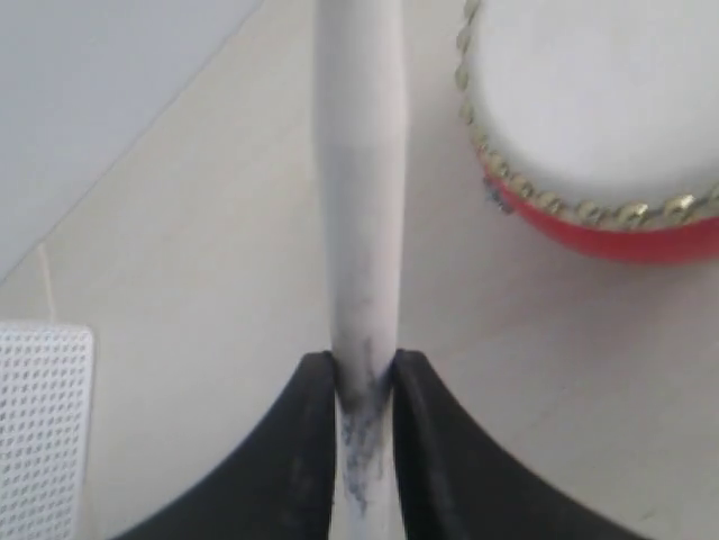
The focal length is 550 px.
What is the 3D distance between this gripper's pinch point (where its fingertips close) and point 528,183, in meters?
0.101

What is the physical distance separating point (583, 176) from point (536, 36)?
4.9 centimetres

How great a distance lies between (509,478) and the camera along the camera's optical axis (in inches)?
2.81

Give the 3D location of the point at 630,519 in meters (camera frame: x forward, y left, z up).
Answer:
(0.248, -0.121, -0.122)

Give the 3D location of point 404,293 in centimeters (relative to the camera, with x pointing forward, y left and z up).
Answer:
(32.2, -2.8, -2.8)

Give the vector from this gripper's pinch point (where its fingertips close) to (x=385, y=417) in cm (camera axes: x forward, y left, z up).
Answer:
(0.1, -0.5, -0.6)

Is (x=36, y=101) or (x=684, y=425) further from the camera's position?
(x=36, y=101)

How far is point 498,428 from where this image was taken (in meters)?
0.285

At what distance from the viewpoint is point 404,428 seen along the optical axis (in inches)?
3.76

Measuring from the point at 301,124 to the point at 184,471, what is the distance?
26.8cm

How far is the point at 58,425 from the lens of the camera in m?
0.459

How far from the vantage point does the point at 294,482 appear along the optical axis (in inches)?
2.78

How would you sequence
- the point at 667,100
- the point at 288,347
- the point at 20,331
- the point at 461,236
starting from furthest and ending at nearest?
the point at 20,331 > the point at 288,347 > the point at 461,236 > the point at 667,100

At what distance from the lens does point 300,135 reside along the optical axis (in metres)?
0.379

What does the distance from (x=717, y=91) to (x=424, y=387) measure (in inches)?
4.82

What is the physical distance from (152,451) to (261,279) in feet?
0.564

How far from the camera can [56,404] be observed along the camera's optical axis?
45.8 cm

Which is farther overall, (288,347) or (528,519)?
(288,347)

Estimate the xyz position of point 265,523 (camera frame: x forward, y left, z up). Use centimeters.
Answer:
(6.1, 1.0, -3.0)

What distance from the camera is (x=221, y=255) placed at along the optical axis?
414 millimetres

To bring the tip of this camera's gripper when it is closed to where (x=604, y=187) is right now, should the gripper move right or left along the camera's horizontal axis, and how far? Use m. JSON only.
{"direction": "right", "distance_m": 0.073}

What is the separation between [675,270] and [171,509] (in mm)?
245

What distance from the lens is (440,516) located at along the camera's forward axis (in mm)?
63

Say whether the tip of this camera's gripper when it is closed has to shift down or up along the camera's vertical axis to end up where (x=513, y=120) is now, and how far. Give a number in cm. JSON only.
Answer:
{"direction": "up", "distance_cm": 7.3}

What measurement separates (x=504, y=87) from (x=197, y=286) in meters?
0.307

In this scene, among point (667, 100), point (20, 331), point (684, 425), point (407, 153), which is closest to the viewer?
point (667, 100)

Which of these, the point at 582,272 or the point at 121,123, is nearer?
the point at 582,272
